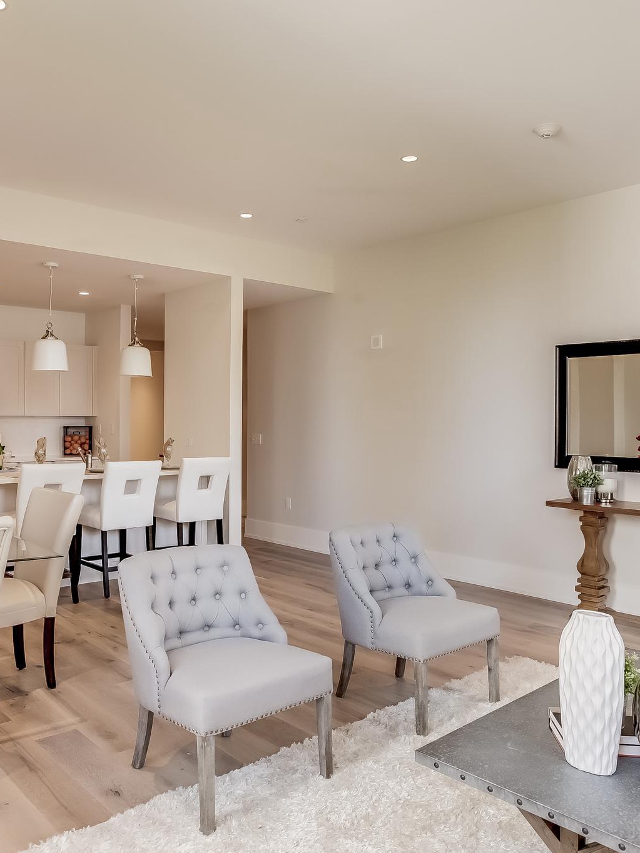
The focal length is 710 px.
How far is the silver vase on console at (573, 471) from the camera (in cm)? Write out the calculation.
Endpoints: (583, 455), (576, 500)
Real size ~ 30.3 cm
Size in the image = sqrt((583 - 576)**2 + (500 - 455)**2) = 46 px
Depth = focal length * real size / size in the image = 710 * 30.3 / 46 = 467.7 cm
